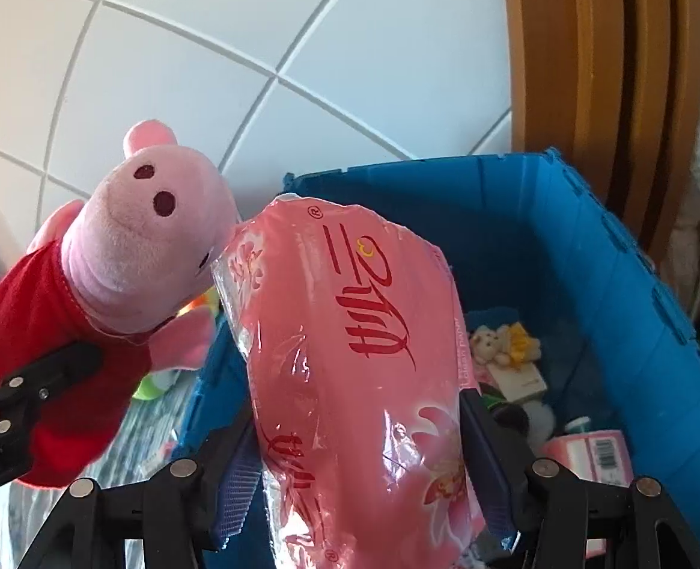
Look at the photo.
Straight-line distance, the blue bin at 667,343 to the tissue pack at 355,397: 295 millimetres.
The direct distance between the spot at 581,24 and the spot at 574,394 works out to 640 millimetres.
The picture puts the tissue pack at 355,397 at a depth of 93 millimetres.
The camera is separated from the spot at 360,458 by 86 millimetres.
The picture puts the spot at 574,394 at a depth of 410 millimetres.
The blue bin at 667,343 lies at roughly 226 millimetres from the camera.
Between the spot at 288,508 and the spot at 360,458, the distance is 27 millimetres.
